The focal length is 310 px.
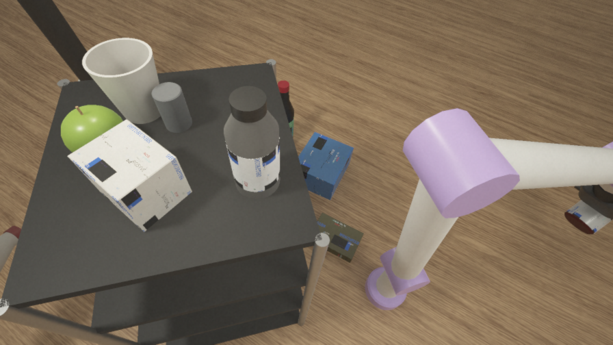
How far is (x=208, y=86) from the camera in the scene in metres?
0.434

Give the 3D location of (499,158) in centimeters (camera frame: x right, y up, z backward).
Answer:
(15.9, 1.2, -25.6)

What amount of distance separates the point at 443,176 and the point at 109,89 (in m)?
0.346

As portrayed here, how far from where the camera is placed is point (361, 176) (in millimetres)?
932

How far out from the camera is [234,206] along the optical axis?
0.330 meters

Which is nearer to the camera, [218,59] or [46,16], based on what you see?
[46,16]

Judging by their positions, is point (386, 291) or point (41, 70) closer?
point (386, 291)

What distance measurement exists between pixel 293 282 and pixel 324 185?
0.419m

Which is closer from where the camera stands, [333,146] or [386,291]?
[386,291]

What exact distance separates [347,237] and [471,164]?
1.849 feet

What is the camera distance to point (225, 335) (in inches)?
26.01

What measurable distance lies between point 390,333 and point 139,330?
19.89 inches

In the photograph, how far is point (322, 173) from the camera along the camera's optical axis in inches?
32.72

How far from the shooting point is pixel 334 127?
1040 mm

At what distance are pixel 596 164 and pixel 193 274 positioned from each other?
0.540 m

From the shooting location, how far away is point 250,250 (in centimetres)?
30.3

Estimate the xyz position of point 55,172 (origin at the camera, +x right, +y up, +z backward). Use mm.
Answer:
(-274, 0, -340)

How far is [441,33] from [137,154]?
149.8 cm

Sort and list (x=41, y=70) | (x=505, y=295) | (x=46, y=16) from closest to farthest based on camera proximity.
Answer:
(x=46, y=16) < (x=505, y=295) < (x=41, y=70)

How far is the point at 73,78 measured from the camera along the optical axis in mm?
1100

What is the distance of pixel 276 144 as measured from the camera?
0.284 metres

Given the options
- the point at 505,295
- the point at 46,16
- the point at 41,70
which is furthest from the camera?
the point at 41,70

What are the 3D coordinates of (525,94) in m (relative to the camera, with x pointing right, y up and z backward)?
(0.840, 0.298, -1.198)
